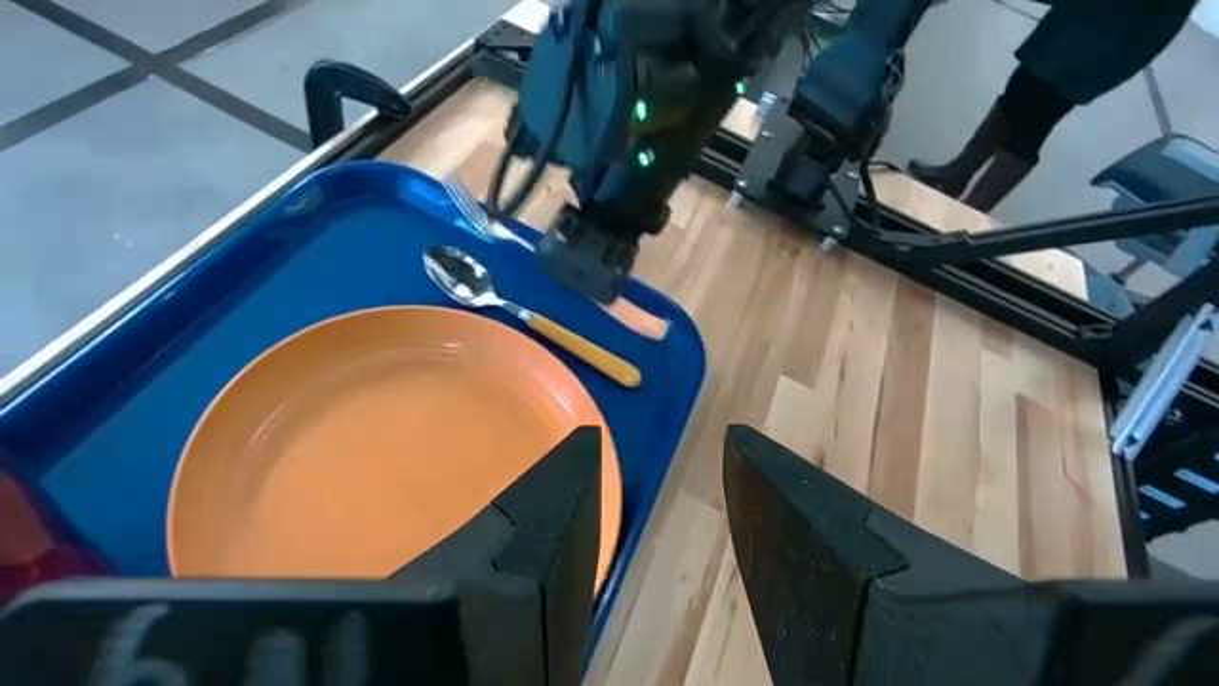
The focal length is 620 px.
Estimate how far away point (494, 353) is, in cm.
43.8
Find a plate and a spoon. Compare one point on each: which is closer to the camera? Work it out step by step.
Plate: at (400, 408), depth ≈ 41.6 cm
Spoon: at (454, 269), depth ≈ 49.8 cm
Compare the depths: 41.6 < 49.8
Closer: plate
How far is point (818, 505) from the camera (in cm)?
7.4
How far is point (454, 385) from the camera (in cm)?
43.5
